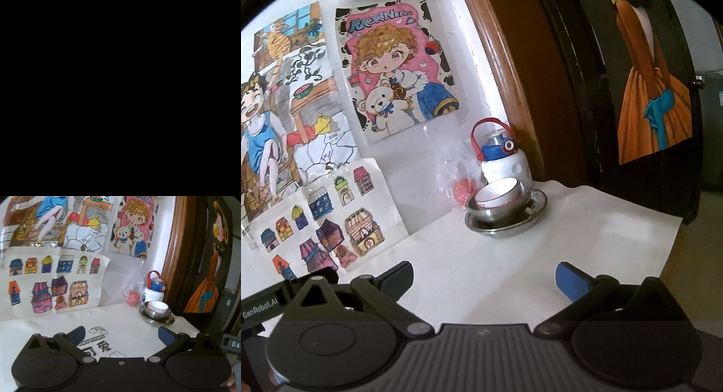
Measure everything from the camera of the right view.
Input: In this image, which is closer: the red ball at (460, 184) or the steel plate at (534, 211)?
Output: It's the steel plate.
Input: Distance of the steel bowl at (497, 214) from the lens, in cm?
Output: Estimated at 39.4 cm.
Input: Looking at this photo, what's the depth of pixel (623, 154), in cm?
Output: It's about 67.6 cm away.
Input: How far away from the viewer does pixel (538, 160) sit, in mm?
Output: Its depth is about 553 mm.
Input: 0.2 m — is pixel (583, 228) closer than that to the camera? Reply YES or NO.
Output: NO.
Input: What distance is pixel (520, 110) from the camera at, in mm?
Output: About 503 mm from the camera.
